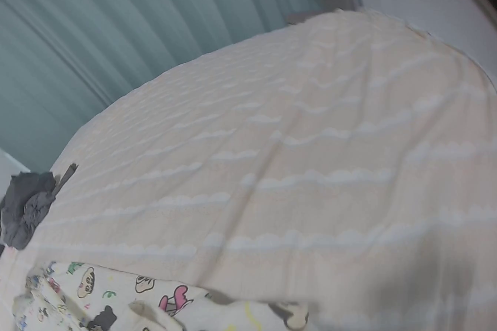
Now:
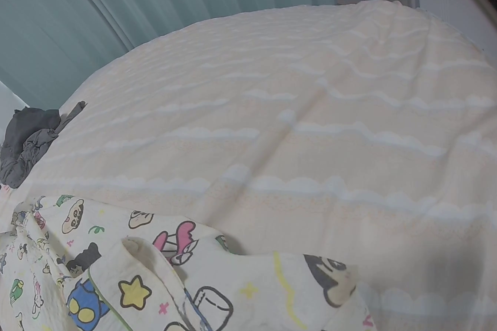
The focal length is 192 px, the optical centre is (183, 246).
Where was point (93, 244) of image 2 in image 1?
[108, 307]
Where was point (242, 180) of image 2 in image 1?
[219, 246]
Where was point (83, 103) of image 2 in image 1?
[74, 165]
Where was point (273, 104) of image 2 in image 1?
[238, 164]
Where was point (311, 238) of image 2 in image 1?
[276, 285]
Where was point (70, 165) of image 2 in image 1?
[73, 231]
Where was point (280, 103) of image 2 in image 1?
[244, 162]
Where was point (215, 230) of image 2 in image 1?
[203, 289]
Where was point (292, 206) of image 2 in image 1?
[259, 260]
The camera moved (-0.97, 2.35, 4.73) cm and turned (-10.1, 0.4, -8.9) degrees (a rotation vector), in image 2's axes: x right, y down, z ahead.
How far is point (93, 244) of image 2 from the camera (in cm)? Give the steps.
Match in image 1: (108, 307)
Lens distortion: too large to triangulate
Estimated depth: about 20.6 cm
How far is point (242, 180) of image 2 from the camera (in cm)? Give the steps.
Match in image 1: (219, 246)
Lens distortion: small
Corrected for the turn = (219, 246) rotated by (10.1, -0.4, 8.9) degrees = (220, 218)
Shift in y = 218 - 180 = 38 px
Pixels from centre = 218 - 246 = -28 px
Depth = (focal length * move down - pixels from centre * move ahead) / shift = (192 * 2.35 - (-28) * 4.73) / 38 = (451.2 - (-132.44)) / 38 = 583.64 / 38 = 15.4 cm
